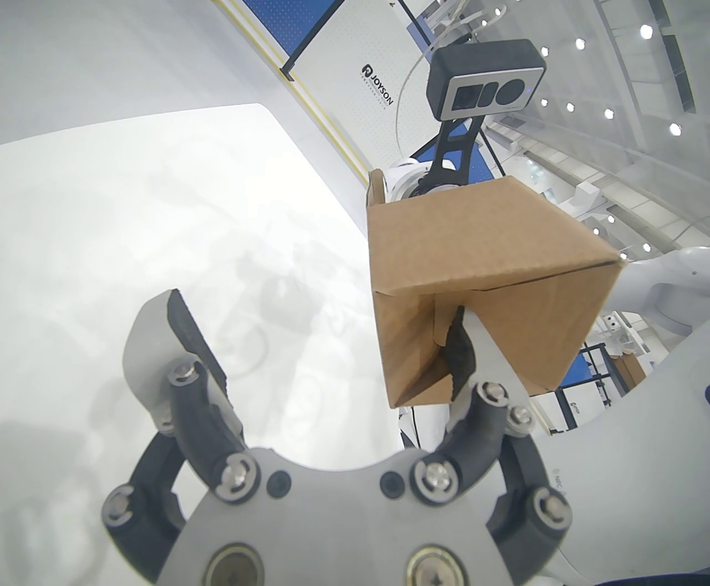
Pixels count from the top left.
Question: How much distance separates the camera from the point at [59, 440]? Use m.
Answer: 0.156

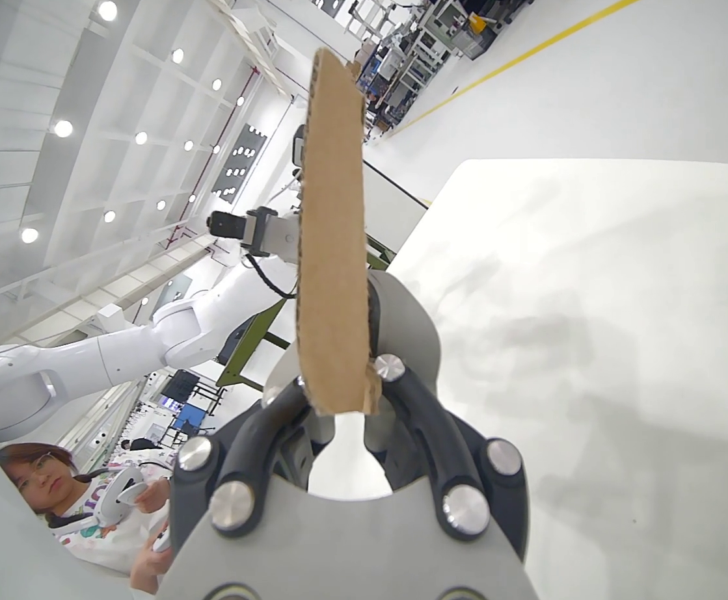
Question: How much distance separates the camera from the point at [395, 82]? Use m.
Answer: 3.773

